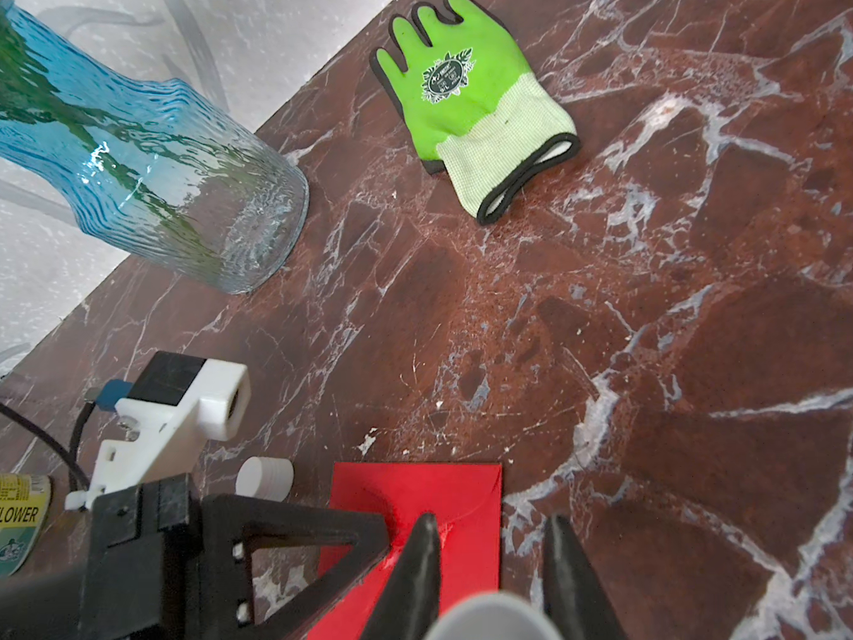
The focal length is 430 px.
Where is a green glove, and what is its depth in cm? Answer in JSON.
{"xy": [492, 131], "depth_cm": 27.9}
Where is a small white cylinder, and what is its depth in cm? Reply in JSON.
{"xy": [264, 479], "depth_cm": 25.0}
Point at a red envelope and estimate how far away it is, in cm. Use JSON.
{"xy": [399, 492], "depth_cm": 22.4}
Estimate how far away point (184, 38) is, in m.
0.444
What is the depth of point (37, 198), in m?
0.507
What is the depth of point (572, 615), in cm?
6.5
